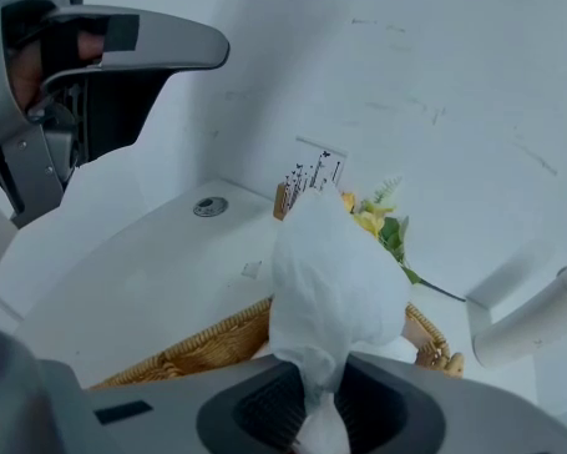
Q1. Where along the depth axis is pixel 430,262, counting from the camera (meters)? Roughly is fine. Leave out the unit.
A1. 0.23

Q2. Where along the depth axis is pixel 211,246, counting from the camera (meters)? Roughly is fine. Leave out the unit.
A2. 0.28

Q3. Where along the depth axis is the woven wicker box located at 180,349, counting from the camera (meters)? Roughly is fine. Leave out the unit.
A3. 0.10

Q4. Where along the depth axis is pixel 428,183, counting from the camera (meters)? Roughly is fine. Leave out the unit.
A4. 0.20

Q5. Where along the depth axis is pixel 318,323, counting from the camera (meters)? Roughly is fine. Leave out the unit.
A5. 0.09

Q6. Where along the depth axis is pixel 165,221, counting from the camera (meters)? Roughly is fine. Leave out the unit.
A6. 0.32

